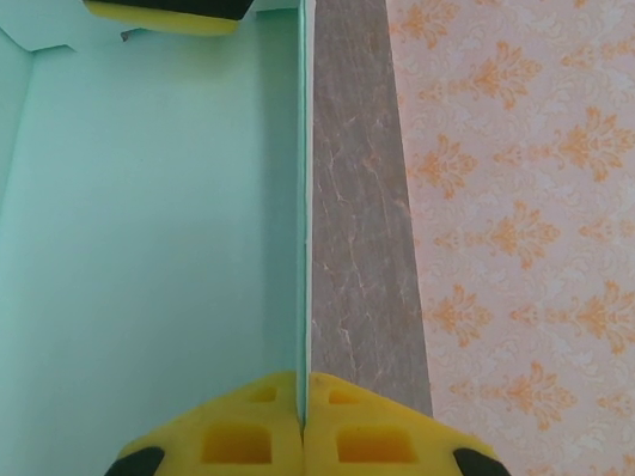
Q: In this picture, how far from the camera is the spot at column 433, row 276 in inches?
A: about 18 inches
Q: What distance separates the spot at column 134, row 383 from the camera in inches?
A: about 5 inches
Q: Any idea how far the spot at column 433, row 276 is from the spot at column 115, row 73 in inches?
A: about 15 inches
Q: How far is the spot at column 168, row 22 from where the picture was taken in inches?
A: about 4 inches
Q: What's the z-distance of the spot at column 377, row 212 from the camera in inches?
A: about 15 inches
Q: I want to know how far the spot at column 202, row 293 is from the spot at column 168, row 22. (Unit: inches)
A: about 3 inches
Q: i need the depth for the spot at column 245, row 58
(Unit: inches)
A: about 6 inches
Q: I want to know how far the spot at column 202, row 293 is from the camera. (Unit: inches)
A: about 5 inches
